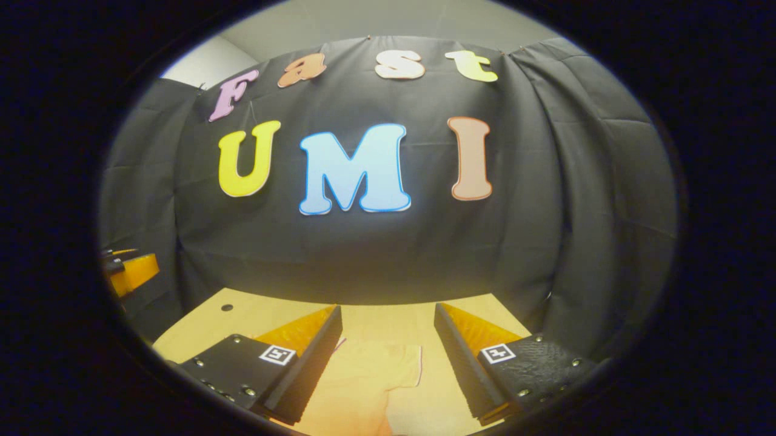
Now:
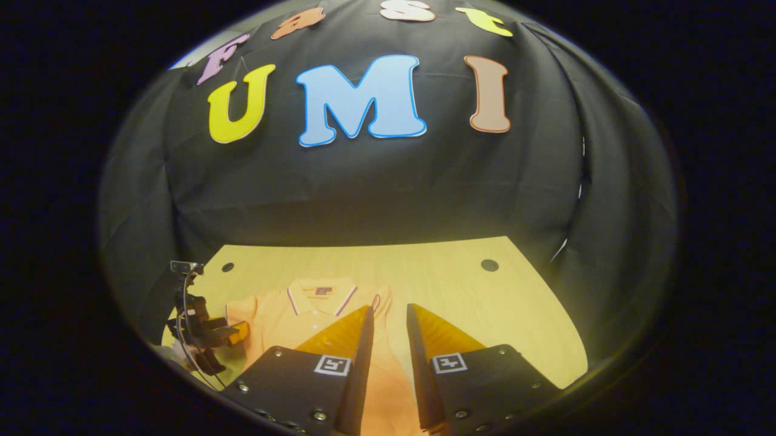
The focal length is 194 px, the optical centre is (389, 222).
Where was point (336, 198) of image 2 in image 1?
[330, 262]
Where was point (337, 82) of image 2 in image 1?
[335, 152]
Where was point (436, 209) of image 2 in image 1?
[422, 273]
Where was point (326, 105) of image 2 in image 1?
[324, 176]
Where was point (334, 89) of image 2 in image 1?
[332, 159]
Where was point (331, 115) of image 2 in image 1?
[328, 186]
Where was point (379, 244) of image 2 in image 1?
[368, 304]
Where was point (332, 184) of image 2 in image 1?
[327, 249]
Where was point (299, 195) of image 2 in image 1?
[297, 256]
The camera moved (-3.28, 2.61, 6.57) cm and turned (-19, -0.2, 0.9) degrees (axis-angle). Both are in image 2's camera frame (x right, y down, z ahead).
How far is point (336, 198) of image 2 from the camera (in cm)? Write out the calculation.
Match in image 1: (330, 262)
Lens distortion: small
With the camera's turn undone = (330, 262) rotated by (19, 0.2, -0.9) degrees = (332, 198)
Shift in x = 332 - 336 = -4 px, too small to triangulate
Depth ~ 56.4 cm
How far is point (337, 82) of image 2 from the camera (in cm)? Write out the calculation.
Match in image 1: (335, 152)
Lens distortion: too large to triangulate
Depth ~ 40.7 cm
